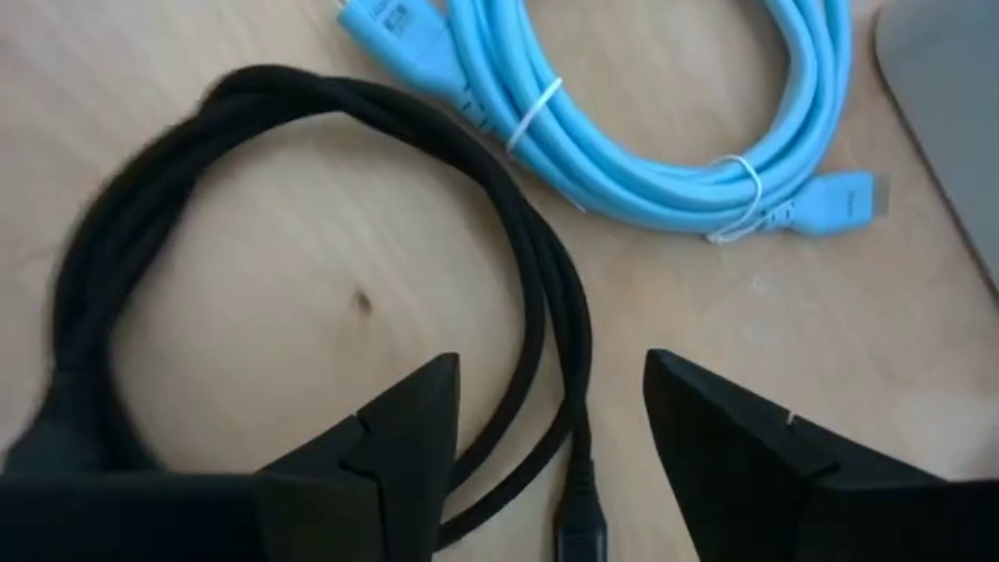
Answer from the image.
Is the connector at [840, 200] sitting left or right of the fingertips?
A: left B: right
B: right

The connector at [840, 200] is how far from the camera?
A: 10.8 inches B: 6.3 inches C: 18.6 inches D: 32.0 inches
B: 6.3 inches

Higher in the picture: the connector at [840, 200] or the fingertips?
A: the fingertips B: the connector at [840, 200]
B: the connector at [840, 200]

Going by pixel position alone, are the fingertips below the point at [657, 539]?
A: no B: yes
A: no

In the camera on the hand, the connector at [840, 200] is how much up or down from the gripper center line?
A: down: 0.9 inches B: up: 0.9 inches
B: up: 0.9 inches

